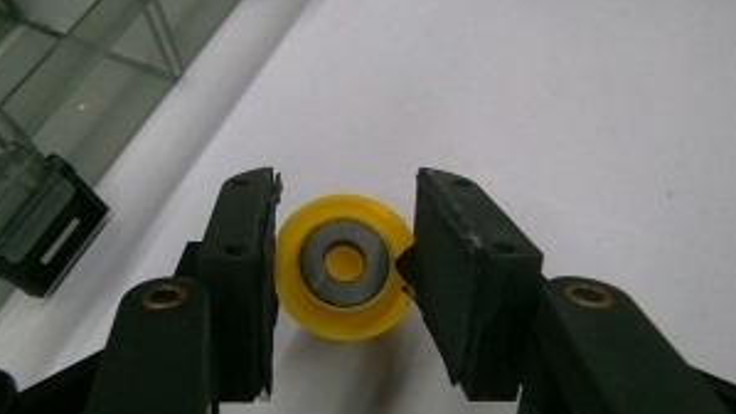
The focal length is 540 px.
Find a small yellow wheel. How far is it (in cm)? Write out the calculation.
Pixel: (343, 237)
Edge pixels: (344, 195), (344, 338)
Span in the image = 338 - 195 = 143 px
Real span ~ 2.6 cm
Distance = focal length * real span / span in the image = 540 * 2.6 / 143 = 9.8 cm
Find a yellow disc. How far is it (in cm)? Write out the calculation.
Pixel: (358, 321)
Edge pixels: (344, 195), (344, 338)
Span in the image = 338 - 195 = 143 px
Real span ~ 2.6 cm
Distance = focal length * real span / span in the image = 540 * 2.6 / 143 = 9.8 cm
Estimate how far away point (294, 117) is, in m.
0.15
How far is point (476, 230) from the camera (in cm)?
7.9
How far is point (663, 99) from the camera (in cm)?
14.4
